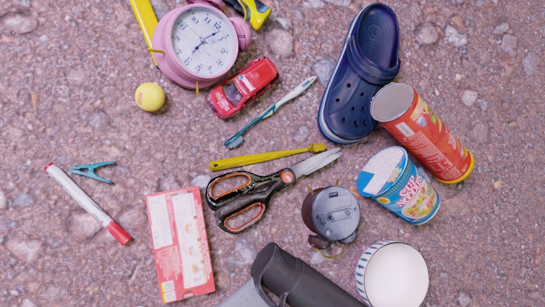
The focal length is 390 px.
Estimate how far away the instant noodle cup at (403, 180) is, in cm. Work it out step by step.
Edges: (365, 164), (439, 208)
True span across the line of sight ≈ 14.0 cm
Span in the image = sqrt((439 - 365)^2 + (208 - 164)^2) = 86 px
Distance = focal length * true span / span in the image = 390 * 14.0 / 86 = 63.5 cm
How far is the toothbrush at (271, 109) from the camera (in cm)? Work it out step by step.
Edges: (227, 147), (316, 76)
True span across the line of sight ≈ 18.0 cm
Span in the image = sqrt((316 - 227)^2 + (147 - 76)^2) = 114 px
Distance = focal length * true span / span in the image = 390 * 18.0 / 114 = 61.6 cm
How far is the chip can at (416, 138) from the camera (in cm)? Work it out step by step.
Edges: (379, 89), (466, 177)
True span across the line of sight ≈ 19.6 cm
Span in the image = sqrt((466 - 379)^2 + (177 - 89)^2) = 124 px
Distance = focal length * true span / span in the image = 390 * 19.6 / 124 = 61.6 cm
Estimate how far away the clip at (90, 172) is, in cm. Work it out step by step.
Edges: (71, 171), (115, 162)
True span across the line of sight ≈ 6.1 cm
Span in the image = sqrt((115 - 71)^2 + (171 - 162)^2) = 45 px
Distance = focal length * true span / span in the image = 390 * 6.1 / 45 = 52.9 cm
